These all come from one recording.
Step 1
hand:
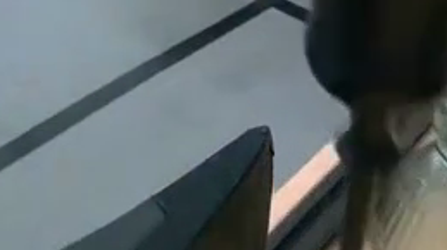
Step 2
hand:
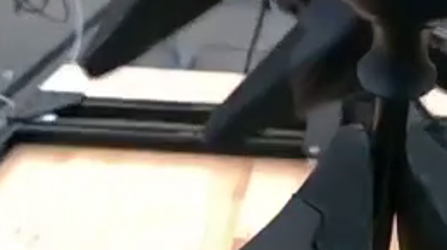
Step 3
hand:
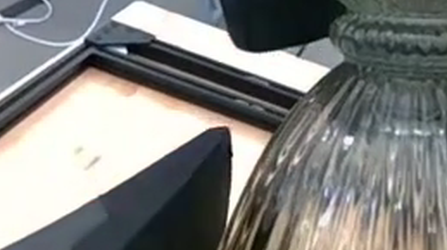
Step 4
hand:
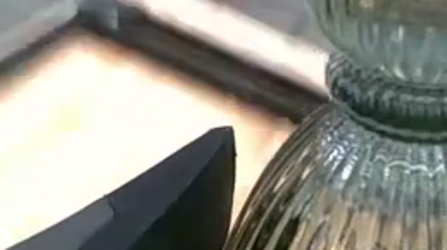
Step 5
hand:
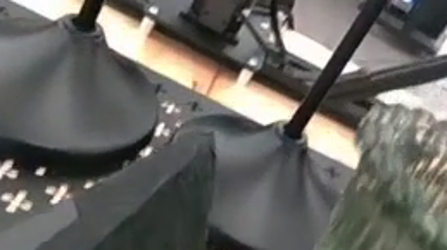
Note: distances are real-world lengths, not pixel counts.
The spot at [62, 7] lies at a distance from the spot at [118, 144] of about 38 centimeters.
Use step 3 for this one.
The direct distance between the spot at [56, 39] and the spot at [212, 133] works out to 226 centimeters.
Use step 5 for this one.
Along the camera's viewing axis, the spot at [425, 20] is 377 centimeters out.
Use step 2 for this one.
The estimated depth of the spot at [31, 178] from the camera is 58 centimeters.
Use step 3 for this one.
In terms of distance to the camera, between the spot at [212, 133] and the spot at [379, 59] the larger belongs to the spot at [212, 133].
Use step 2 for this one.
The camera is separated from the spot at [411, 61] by 8 centimeters.
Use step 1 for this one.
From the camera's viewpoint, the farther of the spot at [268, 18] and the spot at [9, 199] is the spot at [268, 18].
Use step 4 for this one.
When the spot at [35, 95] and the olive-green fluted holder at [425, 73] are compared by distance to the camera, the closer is the olive-green fluted holder at [425, 73].
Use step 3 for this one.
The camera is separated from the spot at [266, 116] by 62 centimeters.
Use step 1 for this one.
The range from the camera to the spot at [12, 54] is 178 centimeters.
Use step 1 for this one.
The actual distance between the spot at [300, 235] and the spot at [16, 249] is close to 116 centimeters.
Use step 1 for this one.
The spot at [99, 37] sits 183 centimeters from the camera.
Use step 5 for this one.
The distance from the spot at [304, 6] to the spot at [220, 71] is 313 centimeters.
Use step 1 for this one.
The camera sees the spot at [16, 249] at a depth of 130 centimeters.
